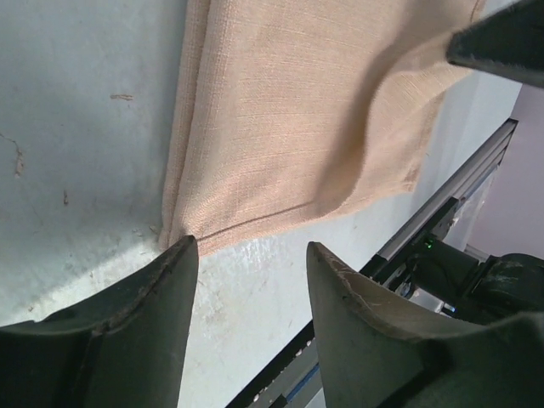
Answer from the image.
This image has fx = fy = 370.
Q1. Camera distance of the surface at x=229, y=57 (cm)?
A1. 13.4

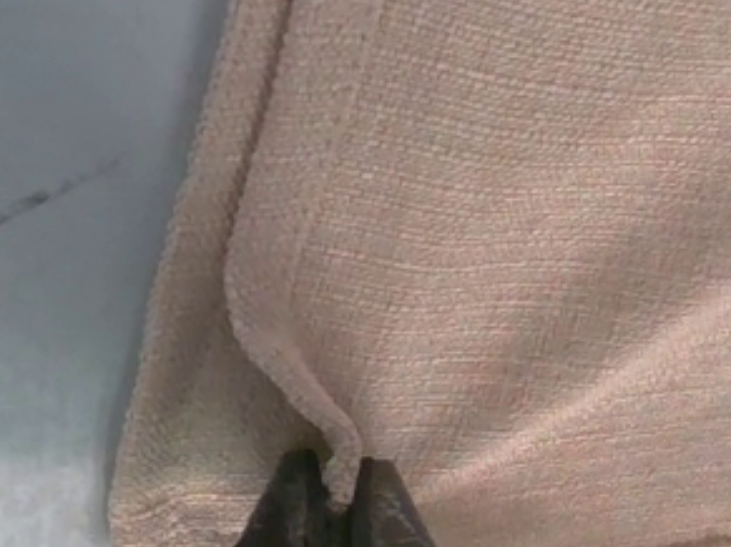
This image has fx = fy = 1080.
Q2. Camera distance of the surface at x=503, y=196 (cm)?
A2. 13.8

